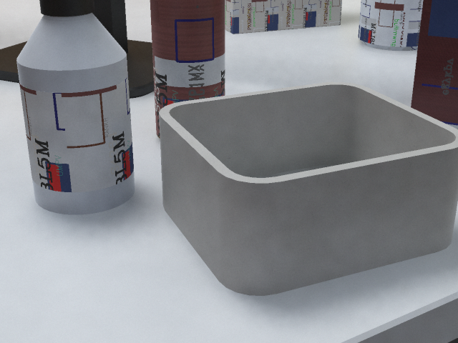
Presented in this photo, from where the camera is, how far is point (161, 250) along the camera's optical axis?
36.3 cm

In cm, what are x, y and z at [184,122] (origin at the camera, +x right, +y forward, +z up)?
(-2.7, 40.5, 3.0)

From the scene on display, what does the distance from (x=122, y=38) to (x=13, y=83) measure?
0.12 metres

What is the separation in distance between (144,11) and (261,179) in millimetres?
743

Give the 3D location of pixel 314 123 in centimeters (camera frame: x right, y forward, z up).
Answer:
(5.7, 44.6, 3.2)

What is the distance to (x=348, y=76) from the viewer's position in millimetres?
674

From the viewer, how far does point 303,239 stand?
319 millimetres

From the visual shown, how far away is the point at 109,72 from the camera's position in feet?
1.24

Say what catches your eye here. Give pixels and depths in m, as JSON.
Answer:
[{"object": "bottle", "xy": [76, 111], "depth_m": 0.375}]

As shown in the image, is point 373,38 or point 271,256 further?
point 373,38

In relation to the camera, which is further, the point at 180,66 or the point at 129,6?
the point at 129,6

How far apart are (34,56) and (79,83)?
0.03 m

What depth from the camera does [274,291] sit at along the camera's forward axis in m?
0.32

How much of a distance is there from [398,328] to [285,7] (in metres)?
0.62

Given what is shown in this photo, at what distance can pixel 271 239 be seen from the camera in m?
0.31

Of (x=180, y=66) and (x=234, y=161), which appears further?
(x=180, y=66)

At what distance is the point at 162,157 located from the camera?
15.38 inches

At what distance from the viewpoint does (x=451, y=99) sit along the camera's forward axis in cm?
52.6
